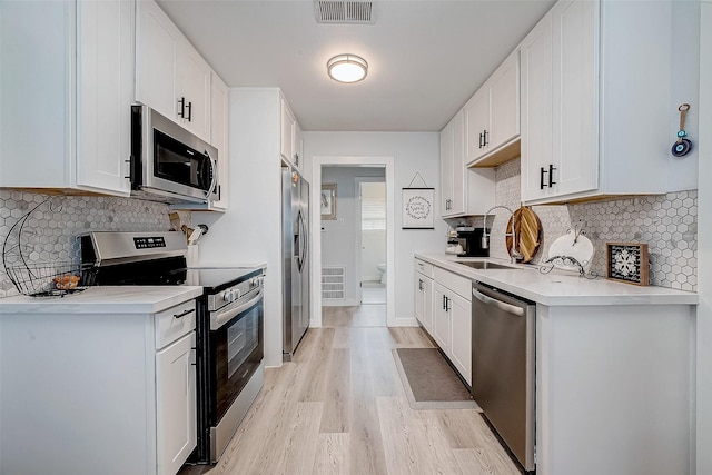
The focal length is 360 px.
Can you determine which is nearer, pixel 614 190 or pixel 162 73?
pixel 614 190

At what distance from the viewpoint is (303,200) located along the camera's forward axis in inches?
148

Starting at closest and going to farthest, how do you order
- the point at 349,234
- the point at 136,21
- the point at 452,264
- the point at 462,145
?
1. the point at 136,21
2. the point at 452,264
3. the point at 462,145
4. the point at 349,234

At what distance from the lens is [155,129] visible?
1787 mm

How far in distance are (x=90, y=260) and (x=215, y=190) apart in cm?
102

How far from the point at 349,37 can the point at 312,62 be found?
430 mm

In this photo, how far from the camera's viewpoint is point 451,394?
98.0 inches

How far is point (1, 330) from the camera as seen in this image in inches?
52.6

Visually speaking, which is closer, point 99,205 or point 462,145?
point 99,205

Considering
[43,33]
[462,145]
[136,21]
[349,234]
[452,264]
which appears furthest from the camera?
[349,234]

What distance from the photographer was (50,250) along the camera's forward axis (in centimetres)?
161

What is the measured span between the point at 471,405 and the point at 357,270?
11.1 ft

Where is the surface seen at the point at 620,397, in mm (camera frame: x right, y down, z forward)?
(1082, 656, 1455)

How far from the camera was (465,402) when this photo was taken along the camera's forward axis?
2.38 meters

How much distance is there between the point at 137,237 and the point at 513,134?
2469 mm

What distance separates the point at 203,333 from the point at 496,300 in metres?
1.48

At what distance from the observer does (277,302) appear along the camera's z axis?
2990mm

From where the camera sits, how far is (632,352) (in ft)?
4.77

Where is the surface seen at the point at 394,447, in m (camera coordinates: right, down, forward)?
(0.20, 1.12, 1.89)

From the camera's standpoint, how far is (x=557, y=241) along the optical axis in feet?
7.41

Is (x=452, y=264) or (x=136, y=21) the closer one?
(x=136, y=21)

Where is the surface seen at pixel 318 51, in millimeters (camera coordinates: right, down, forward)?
(-253, -1259, 2408)

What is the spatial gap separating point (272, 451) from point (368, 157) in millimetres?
3247
